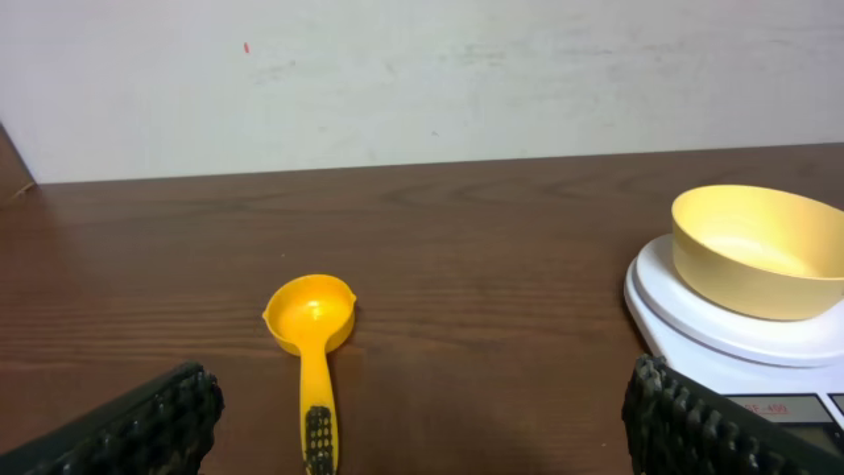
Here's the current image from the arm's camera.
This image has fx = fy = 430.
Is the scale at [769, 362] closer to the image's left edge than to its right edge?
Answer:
no
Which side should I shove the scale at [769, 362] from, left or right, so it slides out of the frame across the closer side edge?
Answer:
left
